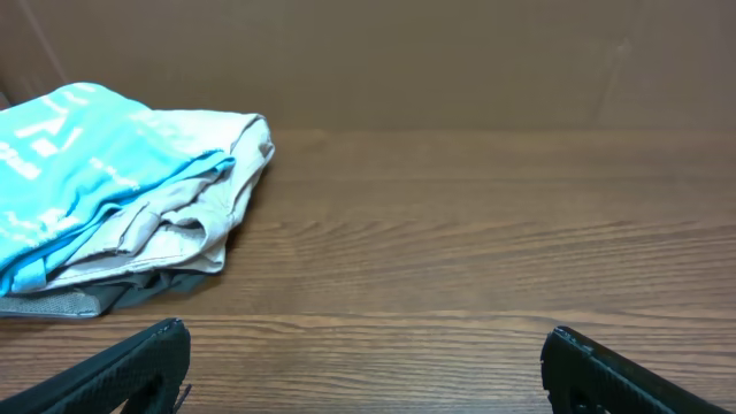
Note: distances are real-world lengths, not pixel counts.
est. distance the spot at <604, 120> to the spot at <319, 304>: 56.3 cm
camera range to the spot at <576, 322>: 28.8 cm
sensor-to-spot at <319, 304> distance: 30.4 cm
